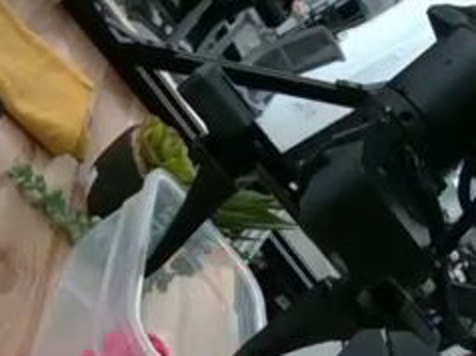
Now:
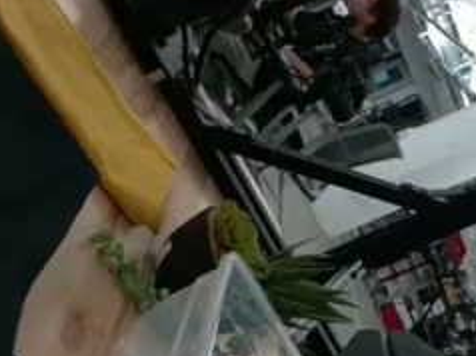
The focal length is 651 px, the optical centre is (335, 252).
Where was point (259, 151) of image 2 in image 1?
[182, 63]
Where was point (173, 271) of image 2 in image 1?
[102, 197]
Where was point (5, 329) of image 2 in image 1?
out of view
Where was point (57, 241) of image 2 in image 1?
out of view
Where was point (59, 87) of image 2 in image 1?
out of view
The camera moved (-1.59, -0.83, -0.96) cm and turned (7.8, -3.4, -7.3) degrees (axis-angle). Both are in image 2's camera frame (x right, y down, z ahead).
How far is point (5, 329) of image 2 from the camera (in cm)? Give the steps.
In image 1: out of view, so can't triangulate
Estimated depth ≈ 27.6 cm
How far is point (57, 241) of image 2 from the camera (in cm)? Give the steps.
In image 1: out of view, so can't triangulate
Estimated depth ≈ 35.9 cm
